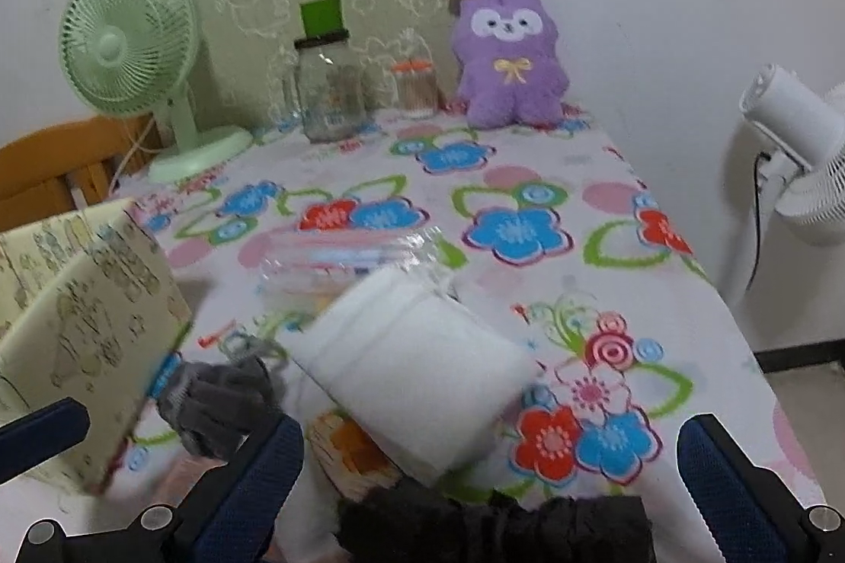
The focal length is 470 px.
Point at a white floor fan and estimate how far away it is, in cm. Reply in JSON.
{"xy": [842, 155], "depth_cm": 49.4}
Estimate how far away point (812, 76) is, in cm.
63.3
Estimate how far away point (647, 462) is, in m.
0.19
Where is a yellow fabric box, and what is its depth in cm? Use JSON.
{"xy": [97, 278], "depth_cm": 18.8}
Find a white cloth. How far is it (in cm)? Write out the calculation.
Position in the image: (418, 371)
Endpoints: (360, 424), (472, 314)
Size in pixels = √((472 − 360)² + (424 − 314)²) = 157 px
Real size ≈ 6.5 cm
Distance from the camera = focal length × real size ÷ size in pixels = 470 × 6.5 ÷ 157 = 19.5 cm
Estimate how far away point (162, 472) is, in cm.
18.5
